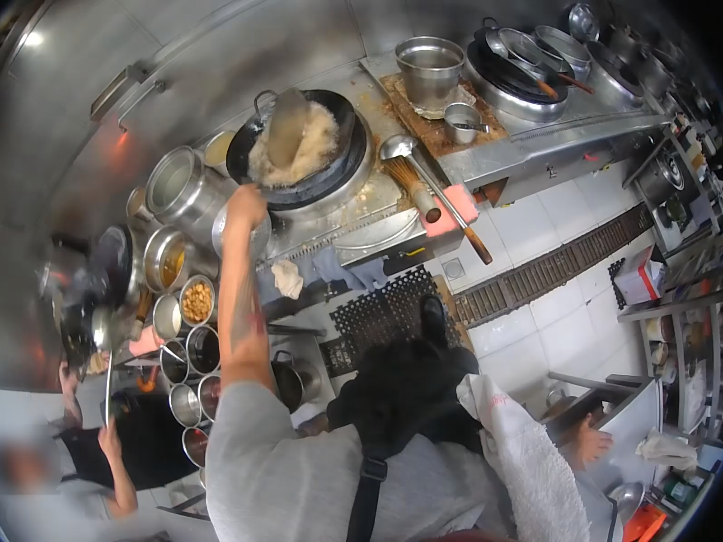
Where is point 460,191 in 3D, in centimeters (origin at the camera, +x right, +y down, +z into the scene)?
(28.9, -23.0, 74.5)

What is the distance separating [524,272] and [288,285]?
4.466 ft

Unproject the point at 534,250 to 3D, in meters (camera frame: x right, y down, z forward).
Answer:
(1.050, -0.129, 1.432)

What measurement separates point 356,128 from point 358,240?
1.354ft

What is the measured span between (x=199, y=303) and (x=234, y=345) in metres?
0.50

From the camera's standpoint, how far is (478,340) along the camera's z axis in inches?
54.79

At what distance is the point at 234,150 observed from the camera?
77.4 centimetres

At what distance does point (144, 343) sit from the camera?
84.6 centimetres

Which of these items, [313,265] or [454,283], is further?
[454,283]

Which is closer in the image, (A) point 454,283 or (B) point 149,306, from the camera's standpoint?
(B) point 149,306

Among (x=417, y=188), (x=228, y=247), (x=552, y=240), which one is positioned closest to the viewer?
(x=228, y=247)

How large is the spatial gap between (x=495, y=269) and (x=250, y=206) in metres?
1.43

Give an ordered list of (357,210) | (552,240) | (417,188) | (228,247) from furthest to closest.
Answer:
(552,240) > (357,210) > (417,188) > (228,247)

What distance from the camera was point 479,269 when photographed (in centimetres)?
145.9

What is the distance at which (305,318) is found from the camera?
62.62 inches

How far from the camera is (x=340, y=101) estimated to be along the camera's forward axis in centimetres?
80.7

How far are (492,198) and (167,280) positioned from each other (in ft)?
4.61

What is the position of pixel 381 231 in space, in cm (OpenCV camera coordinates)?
(5.6, -10.8, 75.2)

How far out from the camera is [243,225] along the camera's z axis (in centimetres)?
40.8

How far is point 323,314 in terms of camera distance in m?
1.55

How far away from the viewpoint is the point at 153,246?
778 mm

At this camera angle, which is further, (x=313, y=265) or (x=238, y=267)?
(x=313, y=265)

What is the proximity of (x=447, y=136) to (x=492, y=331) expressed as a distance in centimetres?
104.6
